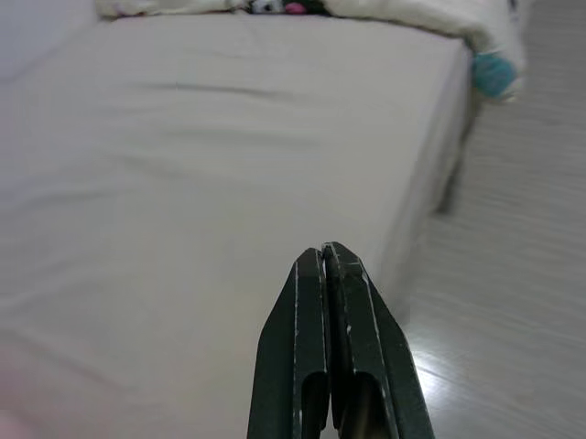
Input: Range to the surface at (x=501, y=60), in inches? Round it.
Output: 26 in
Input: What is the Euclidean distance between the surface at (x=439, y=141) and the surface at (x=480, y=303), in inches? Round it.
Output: 19 in
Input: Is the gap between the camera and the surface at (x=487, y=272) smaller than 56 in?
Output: yes
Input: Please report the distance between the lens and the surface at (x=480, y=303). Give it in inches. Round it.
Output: 33 in
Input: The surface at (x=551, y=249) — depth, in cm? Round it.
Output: 88 cm
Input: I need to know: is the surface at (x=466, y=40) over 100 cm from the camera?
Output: no
